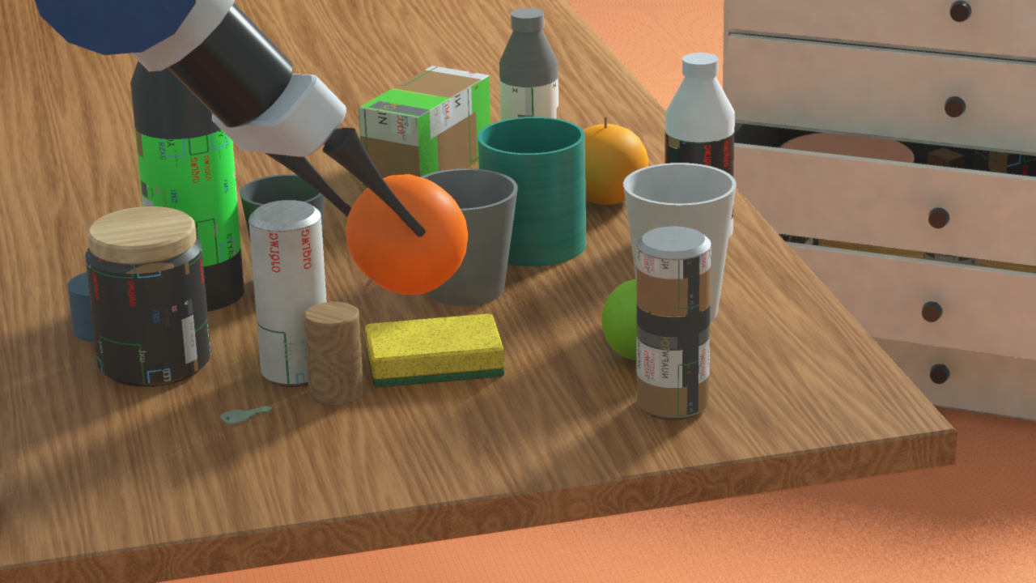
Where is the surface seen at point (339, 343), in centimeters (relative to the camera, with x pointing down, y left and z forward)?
(3.8, 13.1, 169.2)

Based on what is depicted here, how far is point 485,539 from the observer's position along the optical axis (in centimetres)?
289.2

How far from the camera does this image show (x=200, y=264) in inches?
68.57

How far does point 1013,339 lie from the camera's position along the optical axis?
3006 millimetres

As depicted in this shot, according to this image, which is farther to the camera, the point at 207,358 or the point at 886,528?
the point at 886,528

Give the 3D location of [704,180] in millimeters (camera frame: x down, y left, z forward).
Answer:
(-88, -148, 1836)

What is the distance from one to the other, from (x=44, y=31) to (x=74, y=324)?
80.6 centimetres

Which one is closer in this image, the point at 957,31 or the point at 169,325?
the point at 169,325

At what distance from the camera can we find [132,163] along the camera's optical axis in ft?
7.144

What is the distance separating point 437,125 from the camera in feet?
6.831

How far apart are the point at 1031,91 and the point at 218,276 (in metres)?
1.427

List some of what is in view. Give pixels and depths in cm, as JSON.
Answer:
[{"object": "can", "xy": [286, 285], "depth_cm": 170.3}, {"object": "cylinder", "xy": [333, 353], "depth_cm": 169.4}]

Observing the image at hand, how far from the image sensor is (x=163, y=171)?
1.819 metres

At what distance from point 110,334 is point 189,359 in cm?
6.2

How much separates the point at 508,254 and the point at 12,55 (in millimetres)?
831

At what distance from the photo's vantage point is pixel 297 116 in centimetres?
145.7

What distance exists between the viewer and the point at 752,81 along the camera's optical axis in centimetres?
308.3
